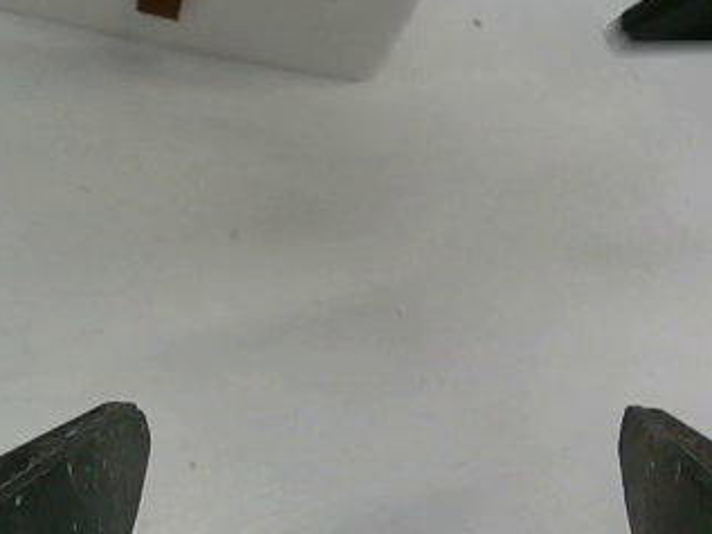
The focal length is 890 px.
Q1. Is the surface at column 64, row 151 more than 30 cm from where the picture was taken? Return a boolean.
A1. true

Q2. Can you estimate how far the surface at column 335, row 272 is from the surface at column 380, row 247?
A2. 3.2 cm

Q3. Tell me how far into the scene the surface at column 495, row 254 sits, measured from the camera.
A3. 48.9 cm

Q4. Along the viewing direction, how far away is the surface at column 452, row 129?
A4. 52.7 cm

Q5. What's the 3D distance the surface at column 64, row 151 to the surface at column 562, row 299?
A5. 27.0 cm

